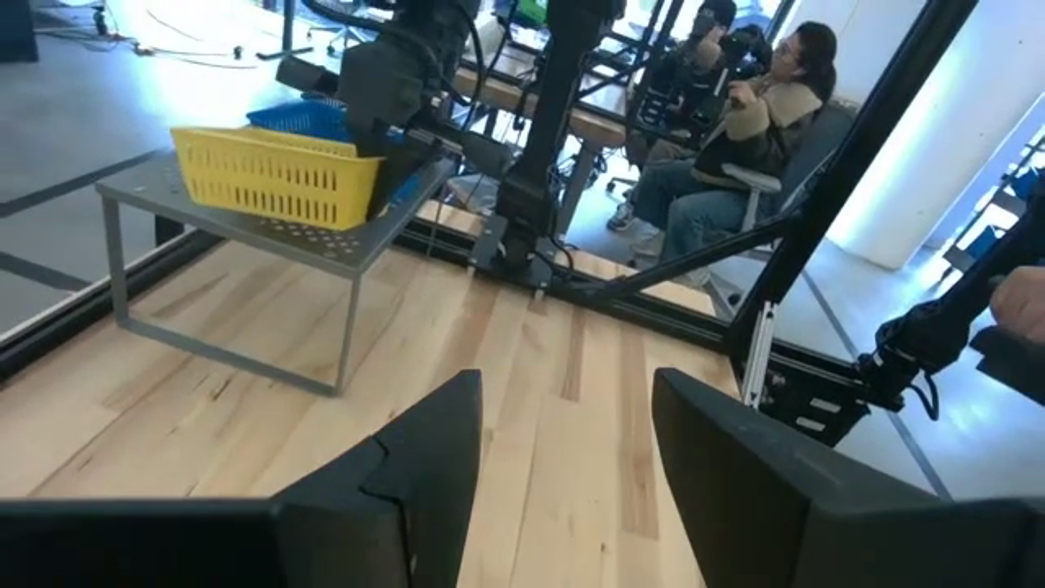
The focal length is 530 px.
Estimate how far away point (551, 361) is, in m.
0.670
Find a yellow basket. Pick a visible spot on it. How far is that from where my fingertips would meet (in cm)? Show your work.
Where the fingertips would meet: at (575, 391), depth ≈ 11.0 cm
Yellow basket: at (284, 177), depth ≈ 37.5 cm
Ahead = object depth - fingertip depth = 37.5 - 11.0 = 26.5 cm
Right of the fingertips ≈ -18.2 cm
Down from the fingertips ≈ -10.6 cm
Straight-line distance = √(ahead² + right² + down²) = √(26.5² + (-18.2)² + (-10.6)²) = 33.9 cm
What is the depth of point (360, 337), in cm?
60.3
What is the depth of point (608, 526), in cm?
49.0
